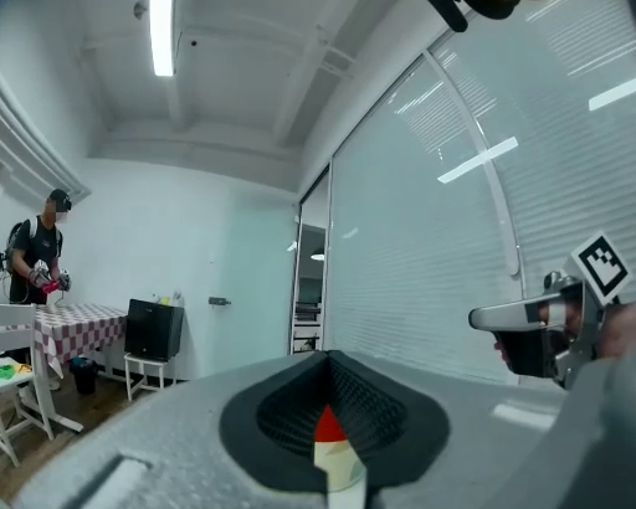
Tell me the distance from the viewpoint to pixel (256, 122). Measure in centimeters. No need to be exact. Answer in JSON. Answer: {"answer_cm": 247}
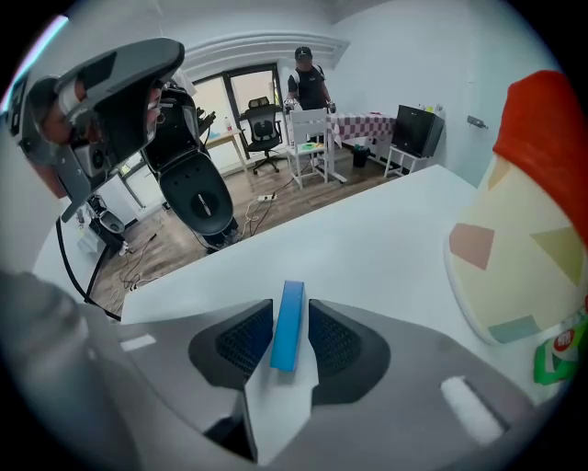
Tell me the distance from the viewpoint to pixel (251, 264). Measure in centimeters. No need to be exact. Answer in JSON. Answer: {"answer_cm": 16}
